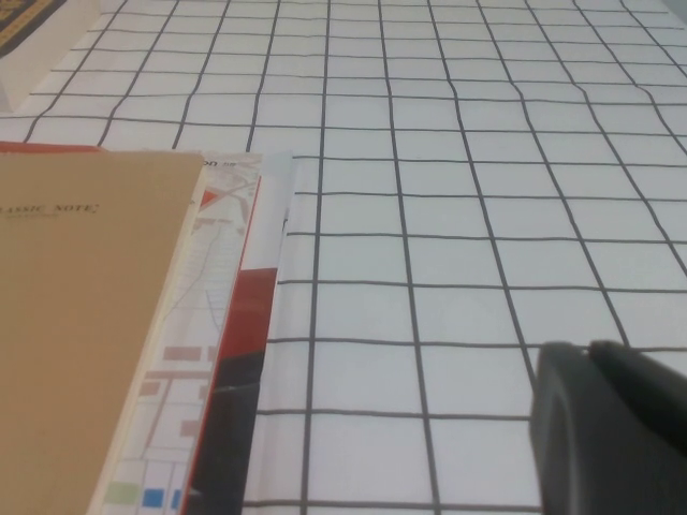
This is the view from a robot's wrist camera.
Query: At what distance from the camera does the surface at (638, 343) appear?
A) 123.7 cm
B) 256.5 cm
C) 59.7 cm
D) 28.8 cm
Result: D
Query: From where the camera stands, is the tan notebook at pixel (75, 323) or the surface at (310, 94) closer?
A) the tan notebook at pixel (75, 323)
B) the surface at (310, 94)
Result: A
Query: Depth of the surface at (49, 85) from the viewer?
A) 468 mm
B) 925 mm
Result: A
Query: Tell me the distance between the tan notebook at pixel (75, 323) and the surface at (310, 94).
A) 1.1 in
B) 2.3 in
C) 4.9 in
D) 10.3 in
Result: D
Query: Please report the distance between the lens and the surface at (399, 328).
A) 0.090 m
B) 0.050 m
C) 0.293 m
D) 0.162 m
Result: C
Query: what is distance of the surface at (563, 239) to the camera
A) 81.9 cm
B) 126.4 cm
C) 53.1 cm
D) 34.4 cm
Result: D
